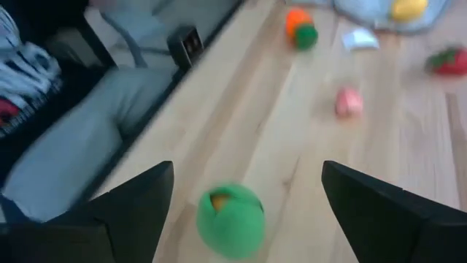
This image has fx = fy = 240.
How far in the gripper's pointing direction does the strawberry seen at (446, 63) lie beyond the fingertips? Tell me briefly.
18.7 centimeters from the fingertips.
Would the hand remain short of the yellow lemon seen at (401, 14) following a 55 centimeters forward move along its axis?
No.
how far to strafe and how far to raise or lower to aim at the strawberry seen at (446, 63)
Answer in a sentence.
Move 23.7 centimeters right and 3.4 centimeters up to align with the strawberry seen at (446, 63).
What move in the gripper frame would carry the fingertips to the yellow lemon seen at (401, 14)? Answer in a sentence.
Using the gripper's own axes, the move from the fingertips to the yellow lemon seen at (401, 14) is 23.1 centimeters right, 9.4 centimeters up and 27.8 centimeters forward.
